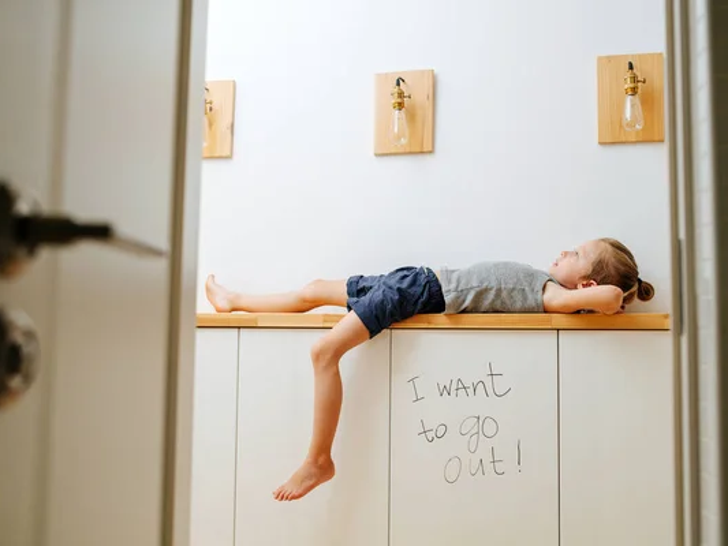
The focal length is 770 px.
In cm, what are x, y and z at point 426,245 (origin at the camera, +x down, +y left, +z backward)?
(-9, -20, -245)

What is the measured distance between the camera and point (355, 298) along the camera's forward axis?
2.21 meters

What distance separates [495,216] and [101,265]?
1849 mm

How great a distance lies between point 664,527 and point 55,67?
1756mm

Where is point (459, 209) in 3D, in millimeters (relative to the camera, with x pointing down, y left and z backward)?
(-200, -301, -2436)

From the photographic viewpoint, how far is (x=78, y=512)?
0.65 m

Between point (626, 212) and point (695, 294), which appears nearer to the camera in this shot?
point (695, 294)

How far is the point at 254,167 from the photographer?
2.63m

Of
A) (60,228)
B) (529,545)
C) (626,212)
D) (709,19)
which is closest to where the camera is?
(60,228)

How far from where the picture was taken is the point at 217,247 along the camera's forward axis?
2610 millimetres

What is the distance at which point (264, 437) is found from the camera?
6.89ft

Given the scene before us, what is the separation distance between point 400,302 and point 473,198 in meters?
0.56

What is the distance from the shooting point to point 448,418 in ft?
6.53

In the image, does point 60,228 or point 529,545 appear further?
point 529,545

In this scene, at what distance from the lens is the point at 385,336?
6.74ft

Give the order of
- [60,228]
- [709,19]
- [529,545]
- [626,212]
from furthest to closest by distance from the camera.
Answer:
[626,212]
[529,545]
[709,19]
[60,228]

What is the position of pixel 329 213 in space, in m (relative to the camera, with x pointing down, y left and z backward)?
(-0.19, 0.11, -2.54)

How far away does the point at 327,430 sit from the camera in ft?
6.58

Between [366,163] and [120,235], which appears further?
[366,163]

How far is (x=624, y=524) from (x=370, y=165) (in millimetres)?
1315

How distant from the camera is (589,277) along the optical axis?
2119 mm

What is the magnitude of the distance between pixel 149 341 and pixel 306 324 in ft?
4.29

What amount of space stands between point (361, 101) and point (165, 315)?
184 cm
